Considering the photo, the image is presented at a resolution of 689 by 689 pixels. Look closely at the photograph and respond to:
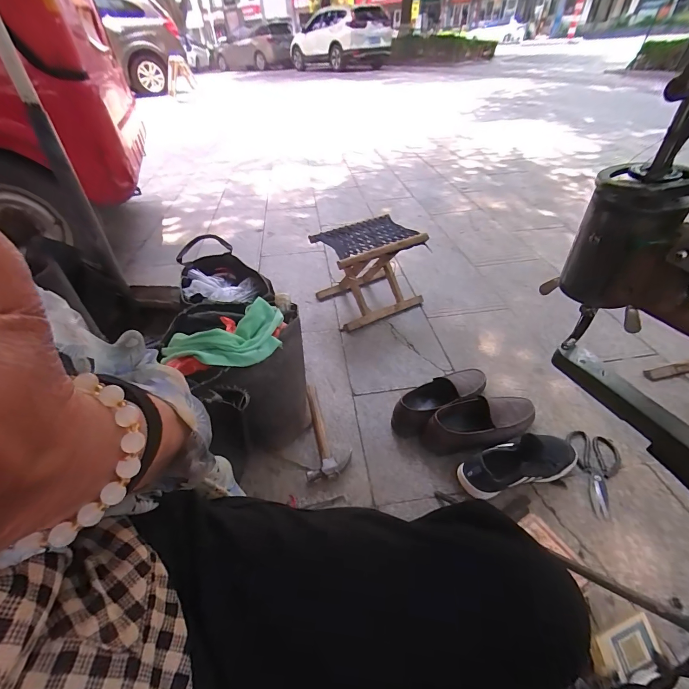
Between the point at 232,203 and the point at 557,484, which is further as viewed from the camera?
the point at 232,203

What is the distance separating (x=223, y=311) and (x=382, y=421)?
1.532 feet

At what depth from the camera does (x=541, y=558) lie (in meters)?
0.253

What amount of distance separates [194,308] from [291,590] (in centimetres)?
68.3

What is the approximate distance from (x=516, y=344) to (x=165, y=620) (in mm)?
1029

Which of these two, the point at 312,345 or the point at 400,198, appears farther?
the point at 400,198

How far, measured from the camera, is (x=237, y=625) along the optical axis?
0.841ft

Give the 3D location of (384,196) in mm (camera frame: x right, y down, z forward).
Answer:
(272, -1001, 2321)

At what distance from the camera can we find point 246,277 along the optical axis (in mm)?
1020

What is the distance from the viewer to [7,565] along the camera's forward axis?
158mm

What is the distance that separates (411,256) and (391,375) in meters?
0.727

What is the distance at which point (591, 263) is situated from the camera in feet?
0.855

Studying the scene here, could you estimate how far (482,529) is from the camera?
282 mm

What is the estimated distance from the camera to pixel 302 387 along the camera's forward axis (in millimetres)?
804

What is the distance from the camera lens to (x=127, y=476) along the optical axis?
0.131 metres

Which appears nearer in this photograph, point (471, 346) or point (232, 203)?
point (471, 346)

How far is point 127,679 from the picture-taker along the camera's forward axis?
0.604 feet

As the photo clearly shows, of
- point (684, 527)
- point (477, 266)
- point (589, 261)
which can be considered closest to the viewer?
point (589, 261)

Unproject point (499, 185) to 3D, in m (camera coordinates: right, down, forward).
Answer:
(0.955, -0.981, 2.108)

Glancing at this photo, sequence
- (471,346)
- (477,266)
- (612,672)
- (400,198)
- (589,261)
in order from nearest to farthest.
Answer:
(589,261), (612,672), (471,346), (477,266), (400,198)

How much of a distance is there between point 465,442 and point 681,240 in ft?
1.938

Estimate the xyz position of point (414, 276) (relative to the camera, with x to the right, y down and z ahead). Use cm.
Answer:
(27.9, -27.3, 136.7)

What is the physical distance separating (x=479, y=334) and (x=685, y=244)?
0.868 metres
